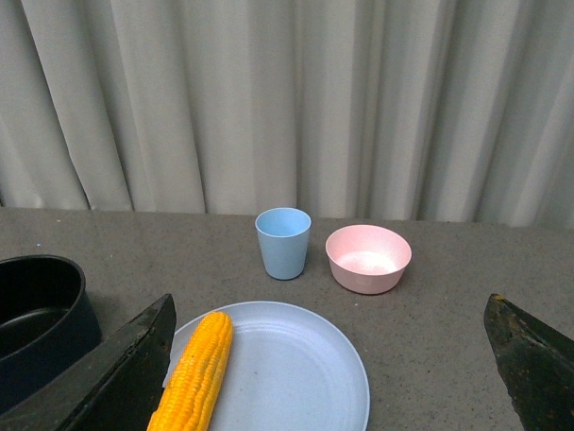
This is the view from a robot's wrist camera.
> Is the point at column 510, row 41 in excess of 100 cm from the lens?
no
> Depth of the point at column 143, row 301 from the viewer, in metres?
around 0.510 m
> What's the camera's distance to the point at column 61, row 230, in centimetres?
around 67.2 cm
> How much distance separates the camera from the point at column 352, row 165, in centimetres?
around 65.0 cm
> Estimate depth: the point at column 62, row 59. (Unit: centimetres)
around 56.4 cm
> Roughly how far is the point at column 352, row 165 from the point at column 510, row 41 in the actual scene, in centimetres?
around 28.8 cm
